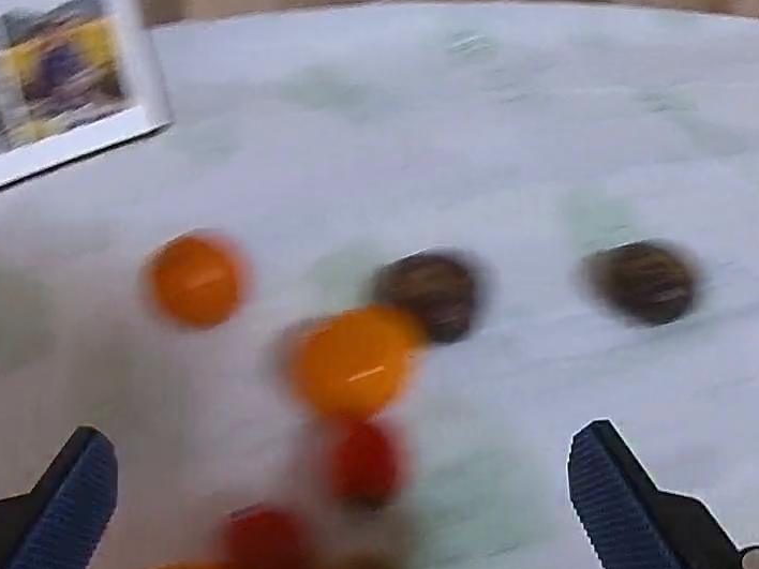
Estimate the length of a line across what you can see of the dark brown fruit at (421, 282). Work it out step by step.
True size ≈ 3.9 cm
Edges: (393, 262), (474, 319)
Apparent size = √((474 − 393)² + (319 − 262)²) = 99 px
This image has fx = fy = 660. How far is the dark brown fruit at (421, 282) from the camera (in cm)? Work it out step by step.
Depth = focal length × true size / apparent size = 660 × 3.9 / 99 = 26.0 cm
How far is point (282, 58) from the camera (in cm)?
43.6
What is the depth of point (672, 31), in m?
0.489
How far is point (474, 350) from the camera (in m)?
0.246
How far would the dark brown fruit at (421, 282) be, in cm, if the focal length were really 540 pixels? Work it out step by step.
Depth = focal length × true size / apparent size = 540 × 3.9 / 99 = 21.3 cm
